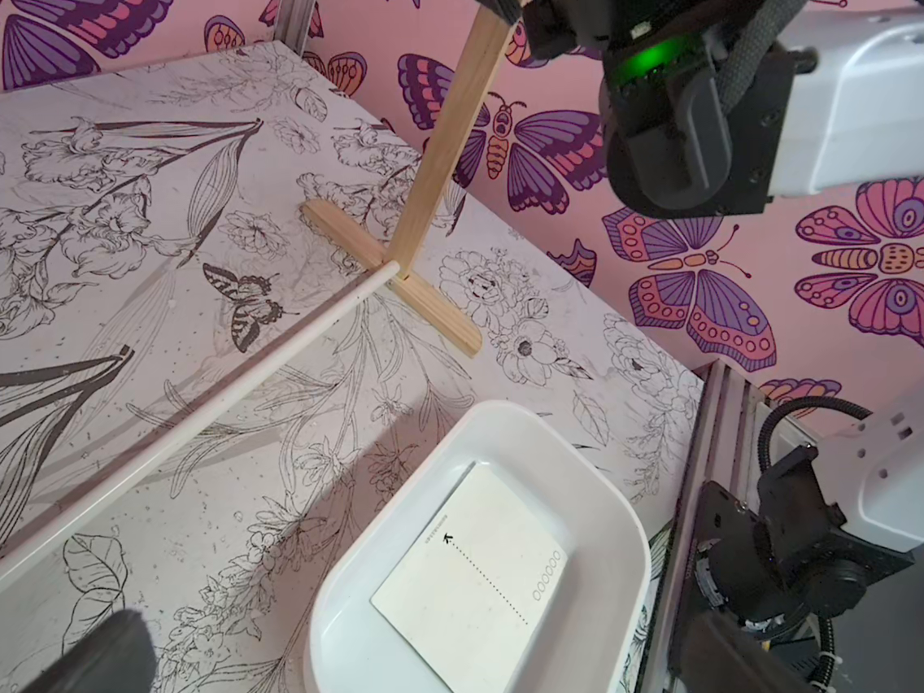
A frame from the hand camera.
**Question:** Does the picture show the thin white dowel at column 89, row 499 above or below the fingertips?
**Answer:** above

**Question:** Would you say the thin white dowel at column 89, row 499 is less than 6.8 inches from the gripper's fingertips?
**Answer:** no

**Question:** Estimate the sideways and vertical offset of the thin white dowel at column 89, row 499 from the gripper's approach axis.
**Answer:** left: 7.5 inches, down: 5.2 inches

